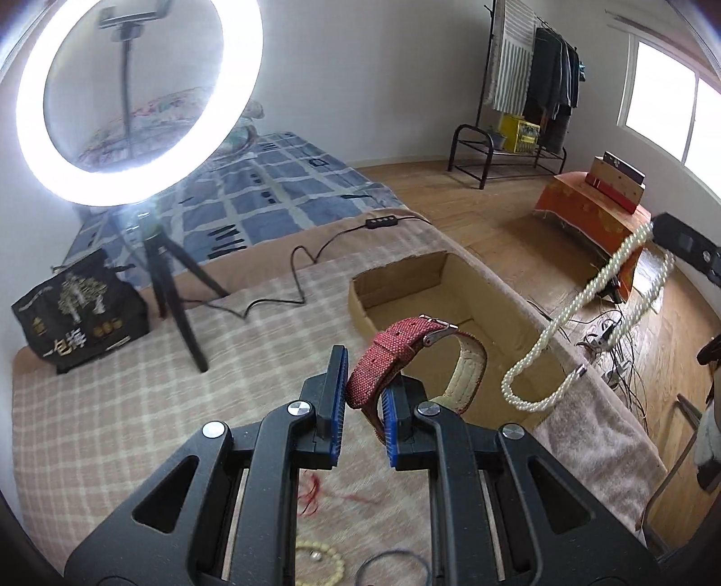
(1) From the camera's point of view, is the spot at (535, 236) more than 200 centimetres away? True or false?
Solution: false
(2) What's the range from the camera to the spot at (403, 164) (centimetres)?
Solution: 183.8 centimetres
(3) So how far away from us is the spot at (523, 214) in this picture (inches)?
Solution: 56.1 inches
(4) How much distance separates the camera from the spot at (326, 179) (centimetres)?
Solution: 78.7 centimetres
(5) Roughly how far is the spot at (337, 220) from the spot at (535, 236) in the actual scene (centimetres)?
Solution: 118.2 centimetres
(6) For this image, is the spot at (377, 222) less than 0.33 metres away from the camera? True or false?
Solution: false
